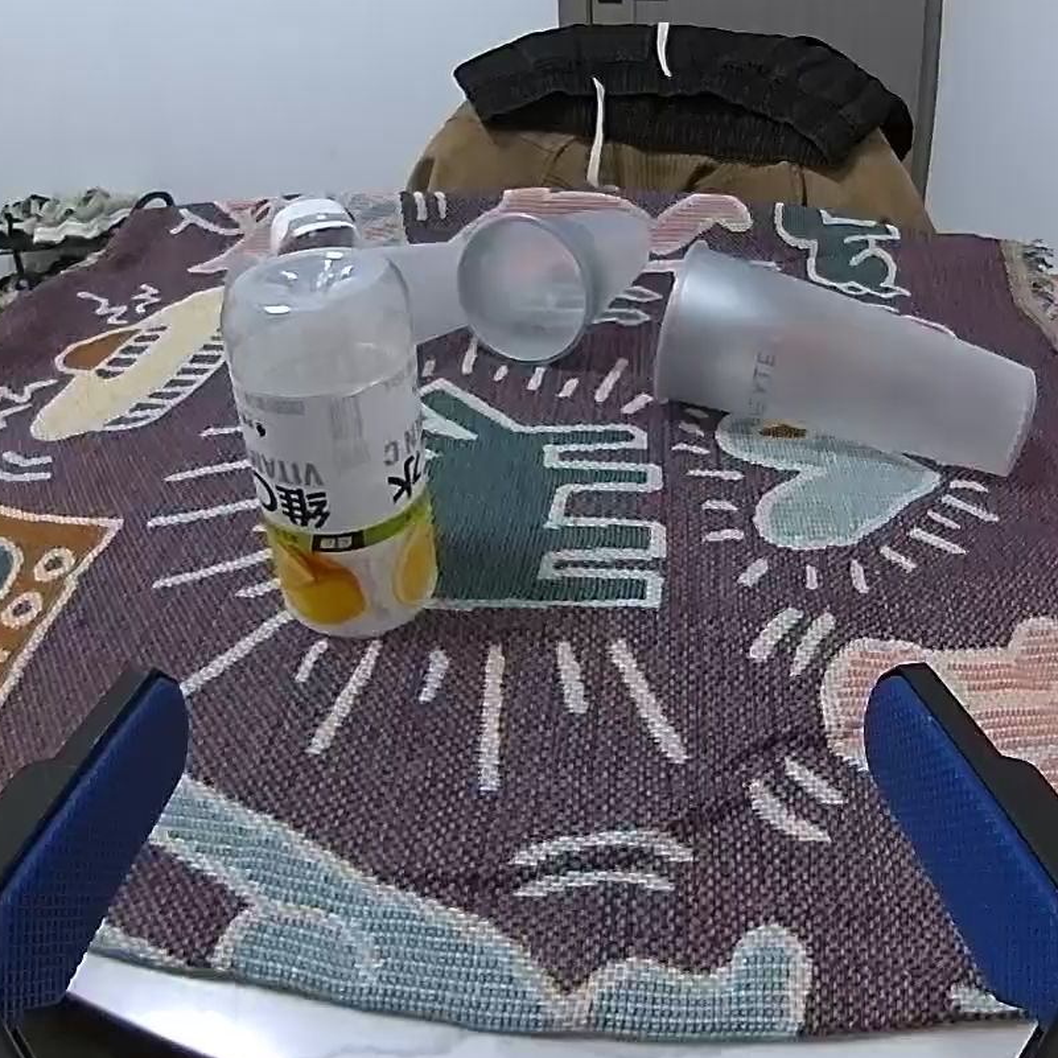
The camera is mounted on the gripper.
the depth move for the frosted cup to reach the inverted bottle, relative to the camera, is closer
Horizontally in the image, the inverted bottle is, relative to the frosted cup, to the left.
